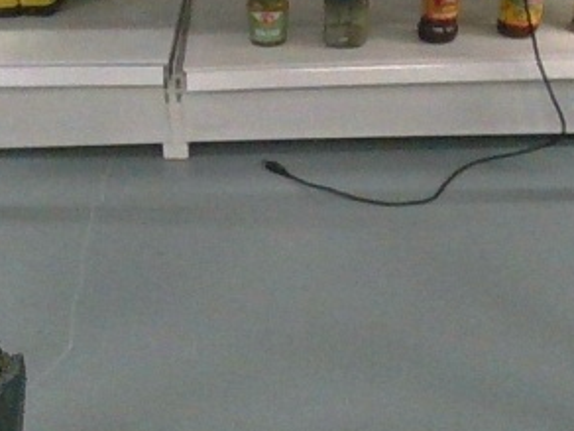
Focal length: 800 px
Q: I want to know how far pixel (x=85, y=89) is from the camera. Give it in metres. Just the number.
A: 1.195
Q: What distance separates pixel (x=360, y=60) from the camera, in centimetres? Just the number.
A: 121.6
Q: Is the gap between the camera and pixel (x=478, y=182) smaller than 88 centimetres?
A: no
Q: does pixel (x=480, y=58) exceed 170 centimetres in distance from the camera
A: no
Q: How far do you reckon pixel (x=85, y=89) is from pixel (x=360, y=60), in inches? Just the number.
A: 16.7
